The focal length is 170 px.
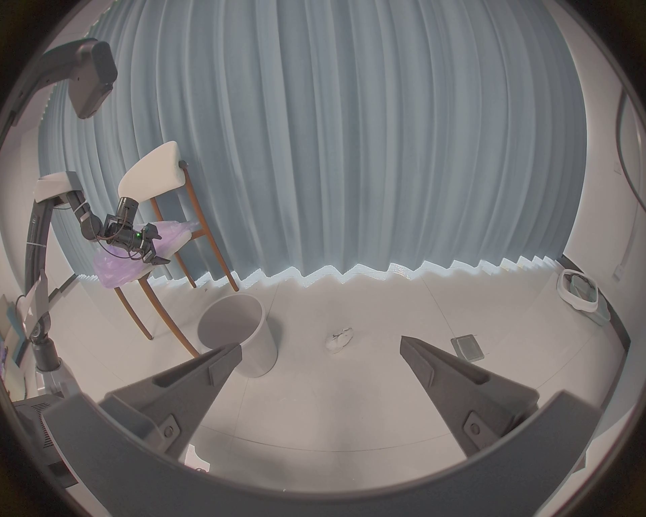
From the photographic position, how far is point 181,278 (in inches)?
42.65

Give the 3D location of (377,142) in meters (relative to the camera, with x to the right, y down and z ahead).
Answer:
(0.218, -0.464, 0.606)

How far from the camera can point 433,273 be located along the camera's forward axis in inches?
35.45

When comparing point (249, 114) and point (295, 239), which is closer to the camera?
point (249, 114)

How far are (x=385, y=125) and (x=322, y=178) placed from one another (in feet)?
1.139

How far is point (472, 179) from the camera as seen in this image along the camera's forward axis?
63.2cm

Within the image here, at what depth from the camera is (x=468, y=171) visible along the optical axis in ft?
2.025

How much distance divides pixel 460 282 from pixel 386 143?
810mm

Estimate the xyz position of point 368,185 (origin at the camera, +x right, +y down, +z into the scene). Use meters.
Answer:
(0.205, -0.327, 0.736)

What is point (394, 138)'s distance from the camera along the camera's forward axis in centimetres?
56.3

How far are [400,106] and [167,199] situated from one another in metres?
1.174

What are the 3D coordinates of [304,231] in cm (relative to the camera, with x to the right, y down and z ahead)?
(-8.8, -13.2, 82.6)

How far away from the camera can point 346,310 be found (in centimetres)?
75.6

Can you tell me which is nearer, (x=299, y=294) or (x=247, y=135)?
(x=247, y=135)

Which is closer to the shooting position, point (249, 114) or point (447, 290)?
point (249, 114)

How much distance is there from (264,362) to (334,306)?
0.392 metres

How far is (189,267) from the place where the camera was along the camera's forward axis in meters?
1.007

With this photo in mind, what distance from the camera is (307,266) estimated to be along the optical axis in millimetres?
942

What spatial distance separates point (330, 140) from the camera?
0.622 m

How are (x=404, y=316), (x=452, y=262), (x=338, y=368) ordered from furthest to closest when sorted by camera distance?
1. (x=452, y=262)
2. (x=404, y=316)
3. (x=338, y=368)

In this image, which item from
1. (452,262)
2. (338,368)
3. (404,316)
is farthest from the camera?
(452,262)

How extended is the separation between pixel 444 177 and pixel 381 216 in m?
0.352

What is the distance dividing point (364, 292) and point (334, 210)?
0.420m
